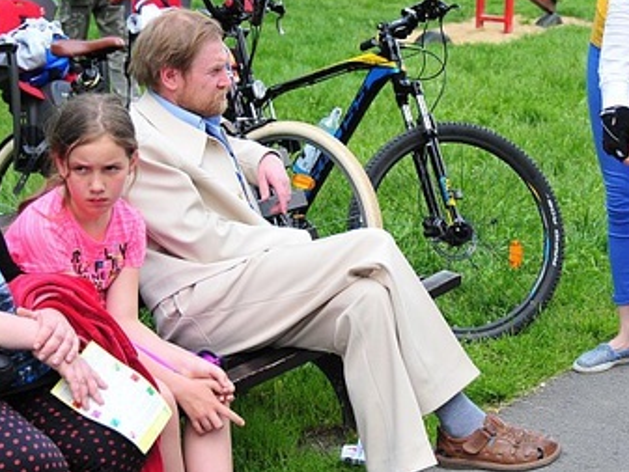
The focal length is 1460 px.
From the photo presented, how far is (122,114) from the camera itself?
12.5 feet

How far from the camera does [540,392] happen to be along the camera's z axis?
5043mm

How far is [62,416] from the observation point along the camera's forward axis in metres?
3.44

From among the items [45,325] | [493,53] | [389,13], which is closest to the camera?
[45,325]

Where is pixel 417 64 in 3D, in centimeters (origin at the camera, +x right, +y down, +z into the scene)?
(76, -128, 1082)

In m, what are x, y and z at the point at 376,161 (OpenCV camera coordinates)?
(0.23, -0.28, 5.46)

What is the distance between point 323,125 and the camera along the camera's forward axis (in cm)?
594

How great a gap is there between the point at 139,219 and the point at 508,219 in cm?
209

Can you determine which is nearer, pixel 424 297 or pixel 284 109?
pixel 424 297

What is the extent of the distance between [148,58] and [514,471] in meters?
1.63

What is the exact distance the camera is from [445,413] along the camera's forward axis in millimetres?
4287

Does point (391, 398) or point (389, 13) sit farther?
point (389, 13)

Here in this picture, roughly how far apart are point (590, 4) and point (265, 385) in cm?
1277

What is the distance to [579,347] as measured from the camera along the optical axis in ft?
17.8

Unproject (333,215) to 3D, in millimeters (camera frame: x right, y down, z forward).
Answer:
(72, -78, 5597)

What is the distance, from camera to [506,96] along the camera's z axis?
393 inches

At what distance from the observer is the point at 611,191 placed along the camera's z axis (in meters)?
5.03

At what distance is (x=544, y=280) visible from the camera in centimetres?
562

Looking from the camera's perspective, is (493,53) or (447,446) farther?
(493,53)

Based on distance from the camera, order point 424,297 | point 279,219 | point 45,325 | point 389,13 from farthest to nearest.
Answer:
1. point 389,13
2. point 279,219
3. point 424,297
4. point 45,325

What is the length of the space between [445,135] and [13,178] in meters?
2.03

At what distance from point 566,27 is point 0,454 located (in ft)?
38.9

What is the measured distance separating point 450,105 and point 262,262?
5.72 metres
